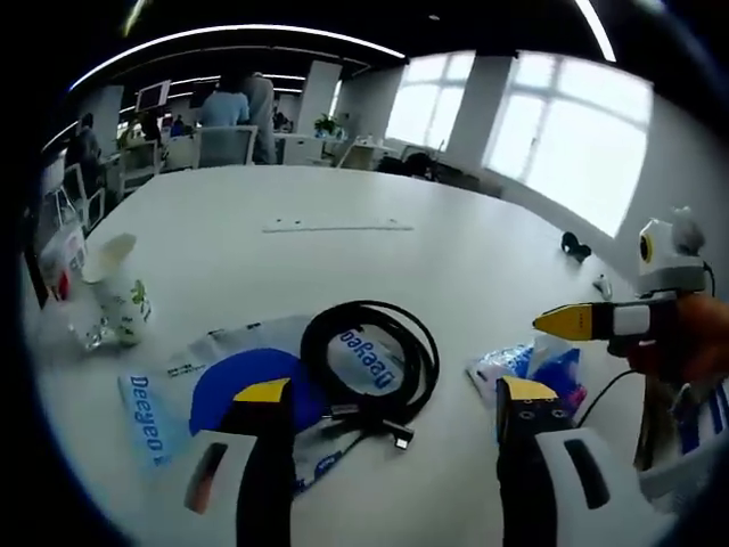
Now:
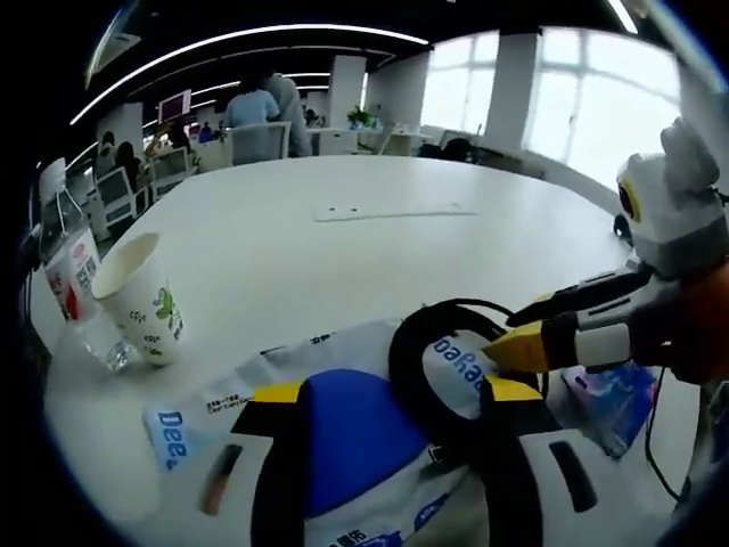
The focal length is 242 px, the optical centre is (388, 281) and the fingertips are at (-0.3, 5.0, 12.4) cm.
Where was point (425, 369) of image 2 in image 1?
[329, 353]
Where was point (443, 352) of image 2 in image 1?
[347, 341]
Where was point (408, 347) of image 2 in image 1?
[319, 335]
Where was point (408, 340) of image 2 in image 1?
[317, 330]
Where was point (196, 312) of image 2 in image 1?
[161, 299]
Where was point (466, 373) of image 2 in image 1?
[364, 358]
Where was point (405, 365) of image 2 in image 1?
[313, 347]
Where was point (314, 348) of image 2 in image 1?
[249, 332]
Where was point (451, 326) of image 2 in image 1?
[357, 322]
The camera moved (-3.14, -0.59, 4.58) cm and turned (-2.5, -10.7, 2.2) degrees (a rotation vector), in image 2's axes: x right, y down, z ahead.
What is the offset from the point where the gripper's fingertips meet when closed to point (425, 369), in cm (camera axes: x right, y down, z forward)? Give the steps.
Match in image 1: (329, 353)
Lens distortion: too large to triangulate
Depth by eye ≈ 14.3 cm
Right of the camera ≈ 2.3 cm
Down from the camera ≈ 5.5 cm
From the fingertips = (right, down, depth) − fingertips = (2.3, 5.5, 14.3) − (-0.3, 5.0, 12.4) = (2.6, 0.5, 1.9) cm
Between the fingers? no
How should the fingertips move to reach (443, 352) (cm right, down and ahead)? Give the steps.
Match in image 1: (347, 341)
Lens distortion: too large to triangulate
Depth by eye ≈ 15.1 cm
Right of the camera ≈ 3.6 cm
Down from the camera ≈ 4.6 cm
From the fingertips = (right, down, depth) − fingertips = (3.6, 4.6, 15.1) − (-0.3, 5.0, 12.4) = (3.9, -0.4, 2.7) cm
Between the fingers? no
